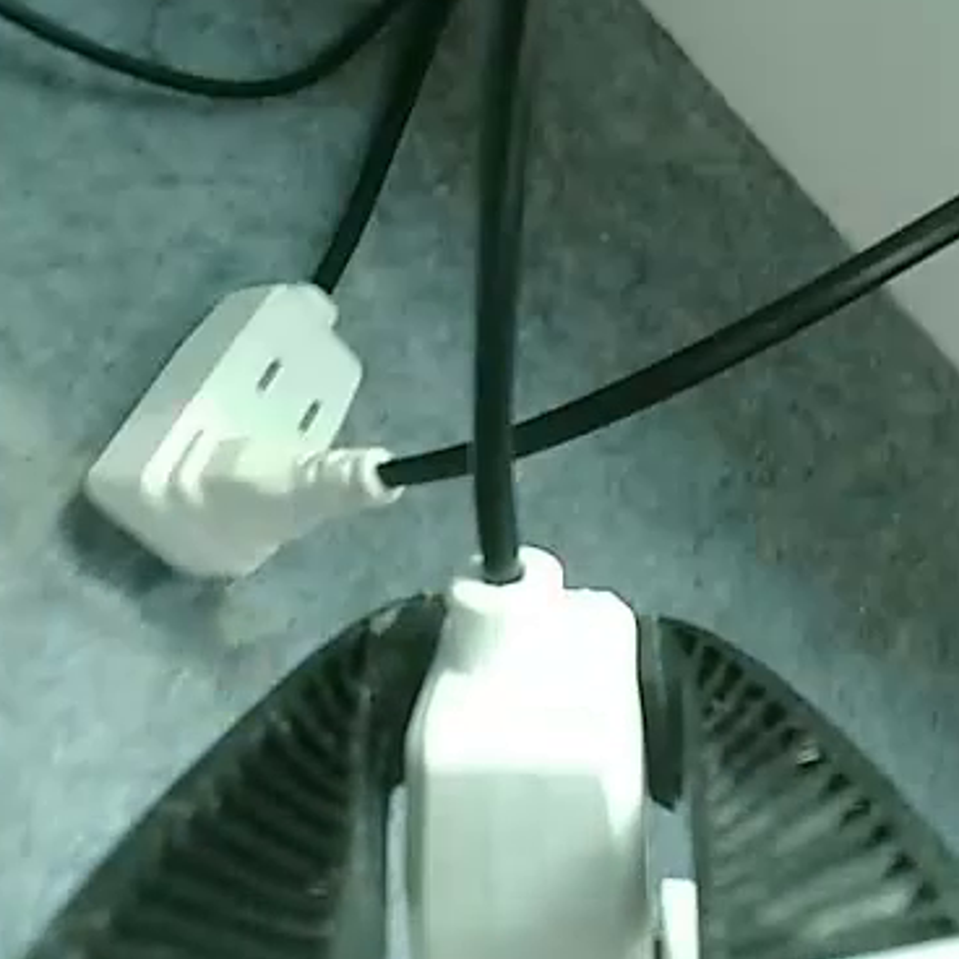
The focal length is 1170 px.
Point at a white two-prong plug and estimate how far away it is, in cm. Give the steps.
Pixel: (220, 470)
Edge pixels: (99, 505), (361, 371)
Span in pixels = sqrt((361 - 99)^2 + (505 - 371)^2) = 294 px
Actual span ≈ 5.9 cm
Depth = focal length * actual span / span in pixels = 1170 * 5.9 / 294 = 23.5 cm
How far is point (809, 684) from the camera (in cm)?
33.6
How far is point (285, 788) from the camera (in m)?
0.09
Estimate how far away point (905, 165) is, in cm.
33.5
